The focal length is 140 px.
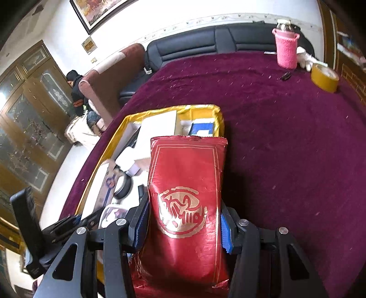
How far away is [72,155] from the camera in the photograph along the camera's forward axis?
203.7cm

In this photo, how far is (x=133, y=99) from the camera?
0.452m

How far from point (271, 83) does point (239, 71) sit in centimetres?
11.9

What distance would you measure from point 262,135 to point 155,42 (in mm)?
1667

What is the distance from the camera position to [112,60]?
3.482 ft

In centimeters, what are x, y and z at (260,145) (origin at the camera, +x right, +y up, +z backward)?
(13.3, 2.1, -20.6)

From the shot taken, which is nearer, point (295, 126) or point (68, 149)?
point (295, 126)

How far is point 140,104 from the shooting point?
41.5 centimetres

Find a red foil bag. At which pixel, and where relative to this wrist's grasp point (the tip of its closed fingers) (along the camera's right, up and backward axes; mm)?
[185, 206], offset (2, 2, 34)

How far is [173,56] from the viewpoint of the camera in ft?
3.995

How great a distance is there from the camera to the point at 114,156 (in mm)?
288

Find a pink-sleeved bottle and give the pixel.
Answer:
[286,45]

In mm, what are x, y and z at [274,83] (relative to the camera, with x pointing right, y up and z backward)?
(258, 206, -281)

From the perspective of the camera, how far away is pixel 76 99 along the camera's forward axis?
45.30 inches

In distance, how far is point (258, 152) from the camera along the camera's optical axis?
201 millimetres

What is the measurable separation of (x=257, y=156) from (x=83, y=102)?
170.5cm

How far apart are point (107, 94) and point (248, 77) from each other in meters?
1.276

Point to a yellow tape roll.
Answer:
(325, 78)

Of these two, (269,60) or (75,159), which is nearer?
(269,60)

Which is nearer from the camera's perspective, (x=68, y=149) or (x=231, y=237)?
(x=231, y=237)
